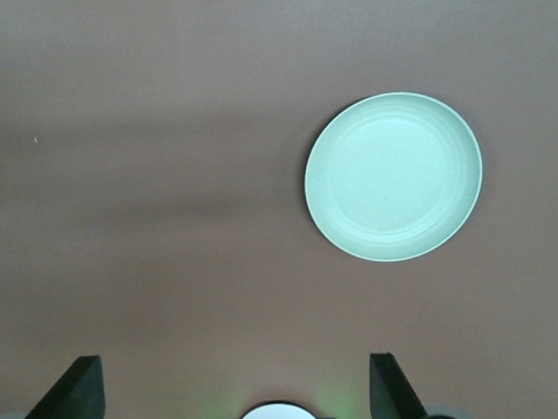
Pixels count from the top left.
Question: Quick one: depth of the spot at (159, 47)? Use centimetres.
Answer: About 54.9 cm

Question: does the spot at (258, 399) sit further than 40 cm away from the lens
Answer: Yes

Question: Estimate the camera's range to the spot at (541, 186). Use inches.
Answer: About 23.8 in

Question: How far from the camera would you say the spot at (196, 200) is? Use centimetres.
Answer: About 61.6 cm

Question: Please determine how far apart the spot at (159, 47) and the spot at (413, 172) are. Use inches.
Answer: About 14.2 in

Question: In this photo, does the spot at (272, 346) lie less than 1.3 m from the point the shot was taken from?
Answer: Yes

